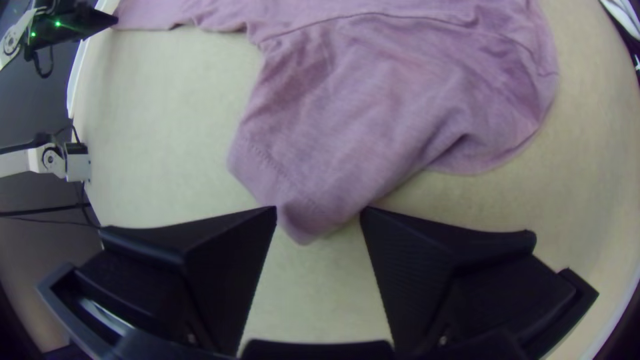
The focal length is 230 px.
which farther the spot at (493, 45) or the spot at (233, 114) = The spot at (233, 114)
measured distance the spot at (366, 335) to the spot at (209, 32) = 26.4 centimeters
the spot at (323, 35) or the spot at (209, 32) in front = The spot at (323, 35)
nearer item, the spot at (170, 82) vs the spot at (264, 200) = The spot at (264, 200)
the spot at (366, 335) depth (from camera) = 12.1 centimeters
